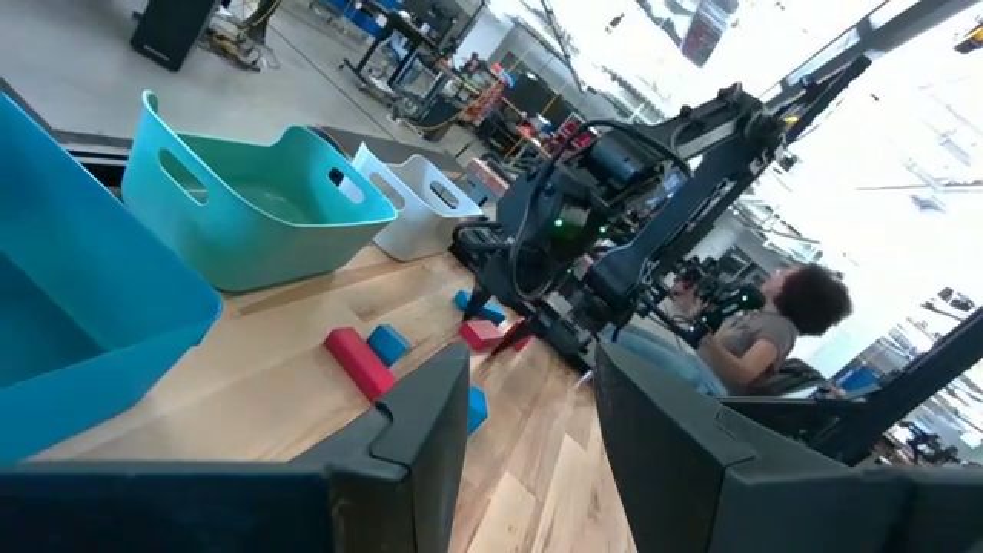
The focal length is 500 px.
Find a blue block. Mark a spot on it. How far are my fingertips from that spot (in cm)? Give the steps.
Where the fingertips would meet: pixel (541, 368), depth ≈ 11.0 cm
Blue block: pixel (387, 343), depth ≈ 41.3 cm
Ahead = object depth − fingertip depth = 41.3 − 11.0 = 30.3 cm
Right of the fingertips ≈ -9.9 cm
Down from the fingertips ≈ 3.2 cm
Total distance = √(ahead² + right² + down²) = √(30.3² + (-9.9)² + 3.2²) = 32.0 cm
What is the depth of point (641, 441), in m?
0.083
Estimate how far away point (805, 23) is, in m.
3.850
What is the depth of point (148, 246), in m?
0.245
